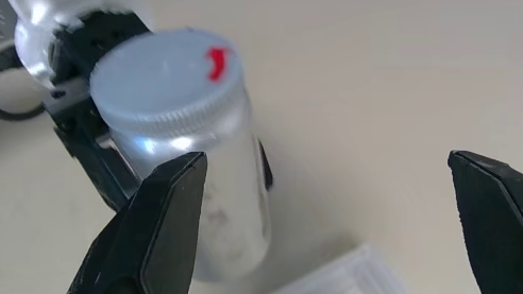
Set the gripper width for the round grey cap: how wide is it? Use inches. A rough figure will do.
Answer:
2 in or so.
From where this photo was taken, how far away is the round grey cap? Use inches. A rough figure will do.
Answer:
5 in, roughly.
